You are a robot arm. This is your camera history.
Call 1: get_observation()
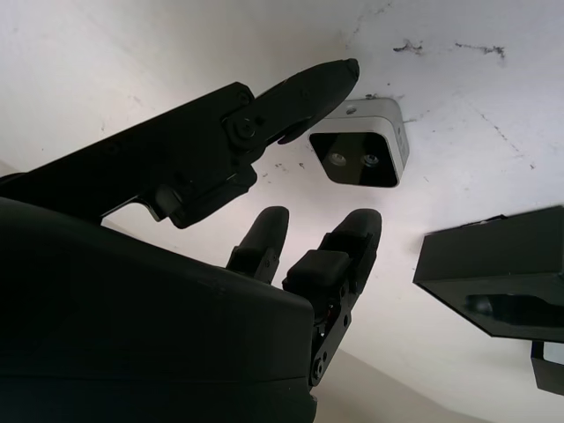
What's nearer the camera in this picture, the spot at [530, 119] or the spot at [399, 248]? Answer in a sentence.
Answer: Measured from the camera, the closer of the spot at [530, 119] and the spot at [399, 248] is the spot at [530, 119].
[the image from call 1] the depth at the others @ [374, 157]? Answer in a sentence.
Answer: The others @ [374, 157] sit 0.16m from the camera.
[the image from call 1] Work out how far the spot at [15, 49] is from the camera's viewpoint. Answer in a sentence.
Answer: The depth of the spot at [15, 49] is 0.26m.
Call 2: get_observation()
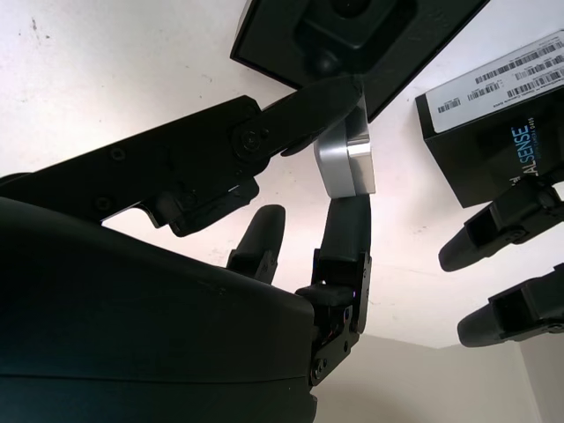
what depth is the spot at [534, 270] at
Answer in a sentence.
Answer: The depth of the spot at [534, 270] is 0.46m.
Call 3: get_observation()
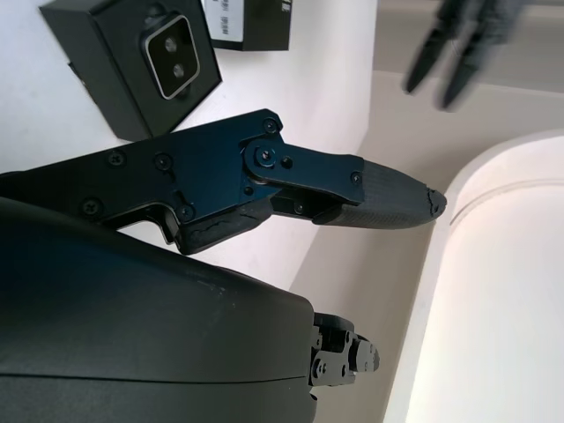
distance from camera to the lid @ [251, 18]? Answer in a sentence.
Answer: The depth at the lid @ [251, 18] is 0.29m.
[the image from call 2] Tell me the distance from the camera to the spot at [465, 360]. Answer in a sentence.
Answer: The camera sees the spot at [465, 360] at a depth of 1.30m.
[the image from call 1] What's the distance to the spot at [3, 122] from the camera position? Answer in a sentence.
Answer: From the lens, the spot at [3, 122] is about 0.42m away.
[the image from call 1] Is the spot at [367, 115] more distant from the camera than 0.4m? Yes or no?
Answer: no
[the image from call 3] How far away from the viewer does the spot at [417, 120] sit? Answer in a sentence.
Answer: The depth at the spot at [417, 120] is 1.52m.
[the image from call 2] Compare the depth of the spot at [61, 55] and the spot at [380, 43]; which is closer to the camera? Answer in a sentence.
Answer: Between the spot at [61, 55] and the spot at [380, 43], the lens is nearest to the spot at [380, 43].
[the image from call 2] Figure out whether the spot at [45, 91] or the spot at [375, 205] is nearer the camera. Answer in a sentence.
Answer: The nearer to the camera, of the spot at [375, 205] and the spot at [45, 91], is the spot at [45, 91].
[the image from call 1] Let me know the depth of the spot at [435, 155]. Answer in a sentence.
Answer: In camera coordinates, the spot at [435, 155] has a depth of 0.18m.
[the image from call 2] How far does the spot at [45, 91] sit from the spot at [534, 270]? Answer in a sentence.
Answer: The estimated distance from the spot at [45, 91] to the spot at [534, 270] is 0.57m.
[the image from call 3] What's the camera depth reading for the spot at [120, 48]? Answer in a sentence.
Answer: The spot at [120, 48] has a depth from the camera of 0.19m.
